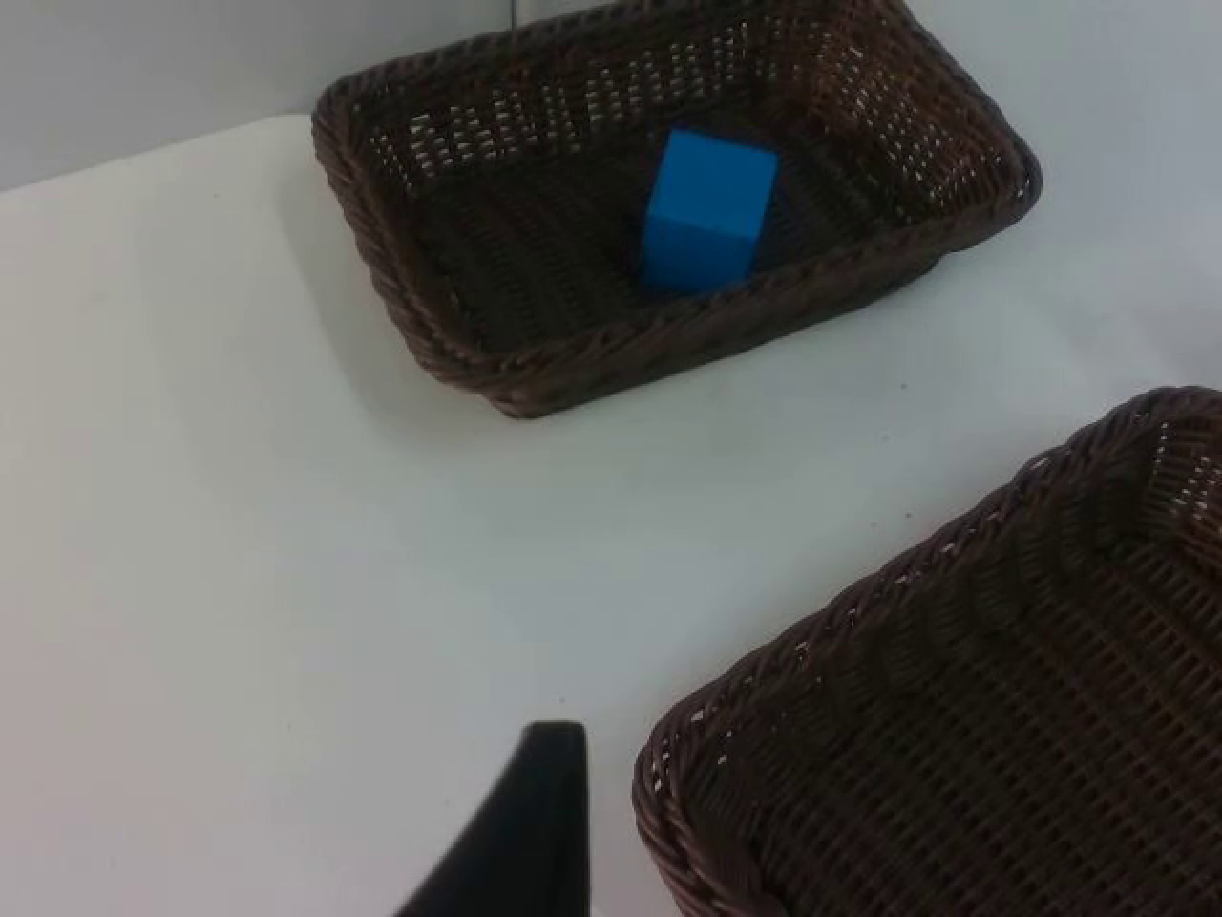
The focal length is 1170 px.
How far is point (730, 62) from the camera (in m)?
0.604
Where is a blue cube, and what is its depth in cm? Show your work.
Pixel: (715, 182)
Edge pixels: (650, 203), (761, 230)
Span in the image = sqrt((761 - 650)**2 + (230 - 203)**2) = 114 px
Actual span ~ 4.9 cm
Depth = focal length * actual span / span in the image = 1170 * 4.9 / 114 = 50.3 cm
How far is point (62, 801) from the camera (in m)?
0.428
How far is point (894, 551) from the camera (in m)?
0.496
